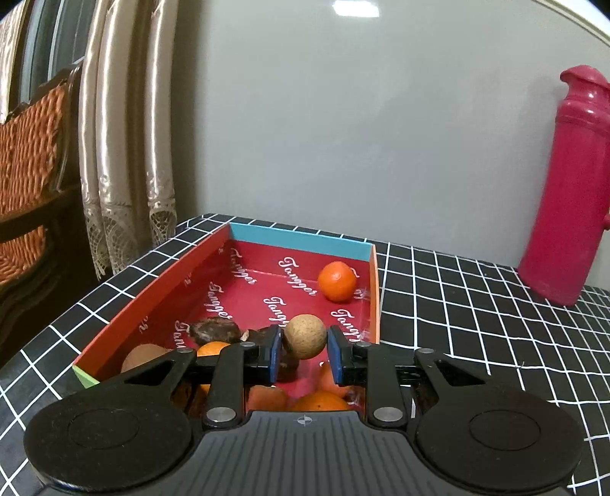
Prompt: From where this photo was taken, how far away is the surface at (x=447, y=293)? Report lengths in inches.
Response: 12.7

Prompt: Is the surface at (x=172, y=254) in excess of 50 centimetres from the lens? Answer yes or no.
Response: No

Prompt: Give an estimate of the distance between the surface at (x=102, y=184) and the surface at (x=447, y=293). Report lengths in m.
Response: 0.592

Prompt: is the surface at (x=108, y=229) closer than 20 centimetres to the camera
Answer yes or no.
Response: No

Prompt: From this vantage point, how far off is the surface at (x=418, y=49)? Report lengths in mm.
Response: 333

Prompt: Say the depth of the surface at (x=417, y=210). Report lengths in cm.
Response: 44.8

